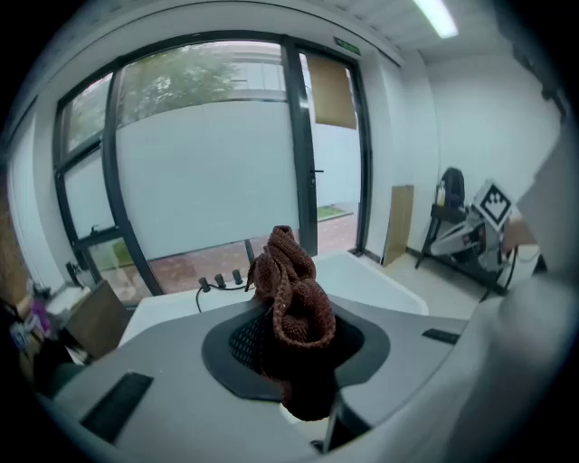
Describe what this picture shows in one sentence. A wide-angle view of a bright room shows a crumpled brown cloth held up in front of the camera, with large dark-framed windows and a glass door behind it.
How do pixel (256, 141) and pixel (223, 293) compare, which is closer to the camera? Format: JSON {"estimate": "pixel (223, 293)"}
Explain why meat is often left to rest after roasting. Resting lets the juices settle back through the meat, so less is lost when it is carved.
Between pixel (201, 126) and the spot at pixel (292, 302), what's the distance, in centimetres? Format: JSON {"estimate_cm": 126.9}
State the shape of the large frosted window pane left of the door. Roughly rectangular
Looking at this photo, would you say pixel (251, 216) is nearer to the camera than the spot at pixel (292, 302)? Format: JSON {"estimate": false}
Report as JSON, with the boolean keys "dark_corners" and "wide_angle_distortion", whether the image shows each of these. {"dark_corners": true, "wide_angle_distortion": true}
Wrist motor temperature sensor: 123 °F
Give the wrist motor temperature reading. 123 °F
